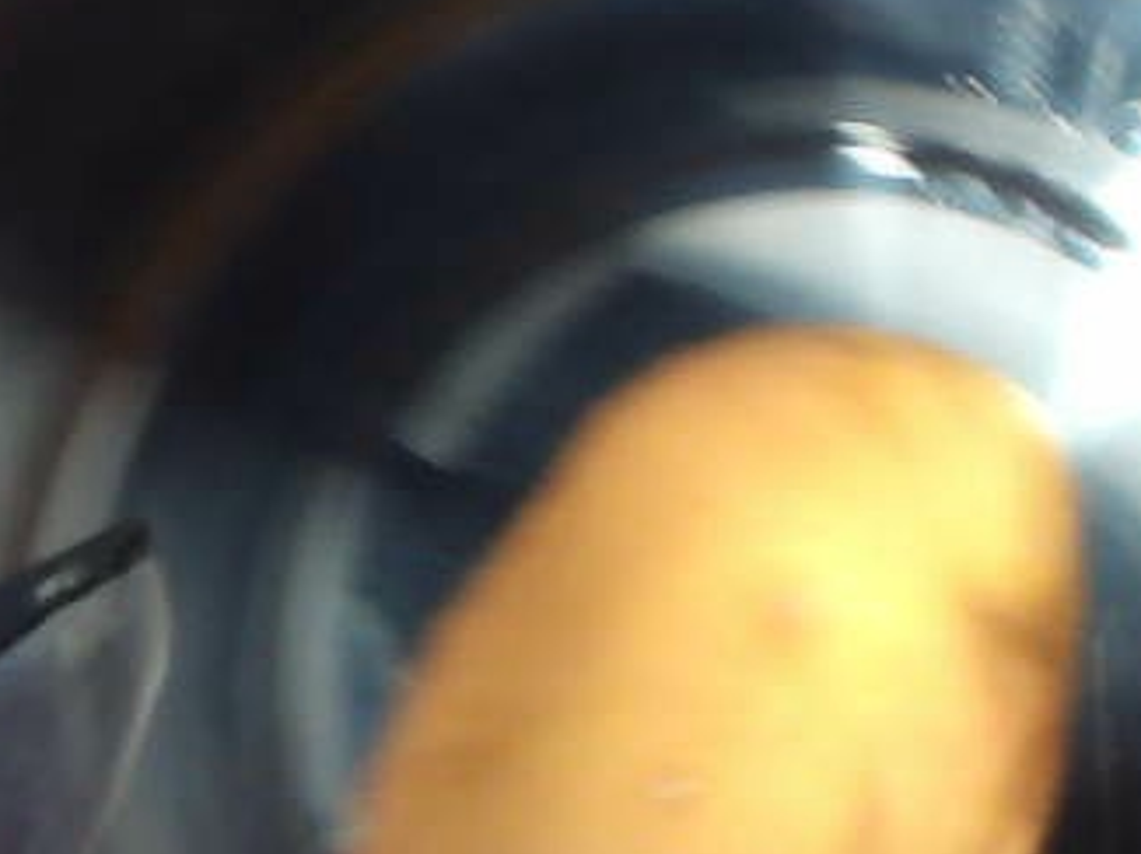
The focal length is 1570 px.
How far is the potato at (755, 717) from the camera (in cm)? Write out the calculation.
Real size: about 6.0 cm
Edges: (393, 717), (1069, 717)
Size in pixels = 1069 - 393 = 676 px
Distance = focal length * real size / size in pixels = 1570 * 6.0 / 676 = 13.9 cm
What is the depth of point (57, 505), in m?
0.160
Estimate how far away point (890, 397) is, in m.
0.143
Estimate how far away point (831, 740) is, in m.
0.128
